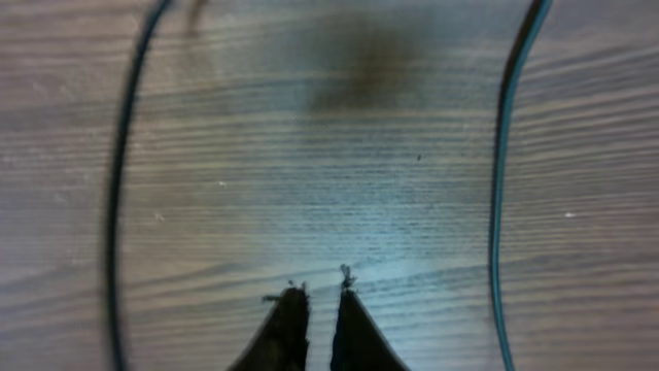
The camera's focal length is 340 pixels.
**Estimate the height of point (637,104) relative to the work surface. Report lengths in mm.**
0 millimetres

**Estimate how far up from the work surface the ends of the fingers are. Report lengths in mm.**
67 millimetres

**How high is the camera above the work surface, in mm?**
138 millimetres

